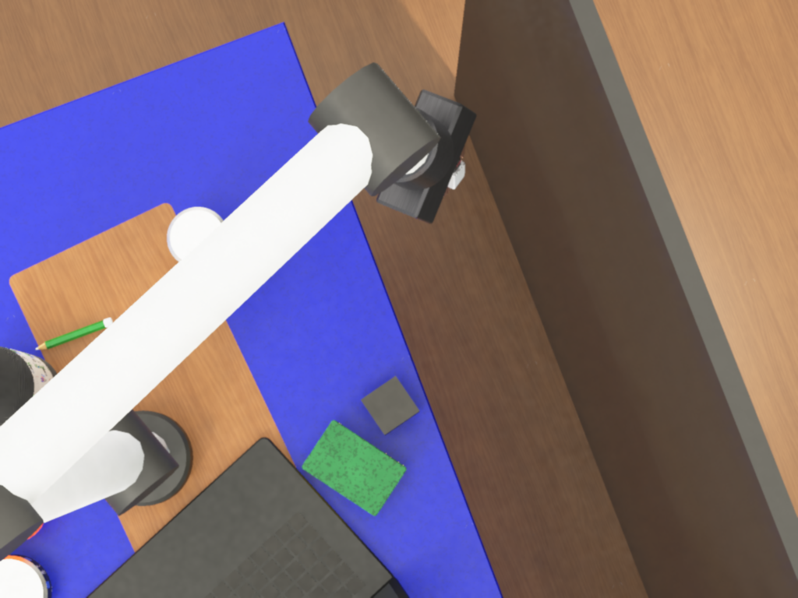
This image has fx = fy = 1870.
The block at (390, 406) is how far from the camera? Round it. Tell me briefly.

The depth is 206 centimeters.

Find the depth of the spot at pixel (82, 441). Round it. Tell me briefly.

Its depth is about 148 centimeters.

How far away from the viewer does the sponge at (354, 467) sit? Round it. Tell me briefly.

Its depth is about 206 centimeters.

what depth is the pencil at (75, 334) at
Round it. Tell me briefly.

About 210 centimeters from the camera.

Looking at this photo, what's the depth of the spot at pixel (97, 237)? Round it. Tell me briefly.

Around 212 centimeters.

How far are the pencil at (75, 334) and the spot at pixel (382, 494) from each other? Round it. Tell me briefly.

Looks like 39 centimeters.

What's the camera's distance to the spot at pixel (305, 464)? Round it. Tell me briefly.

Roughly 206 centimeters from the viewpoint.

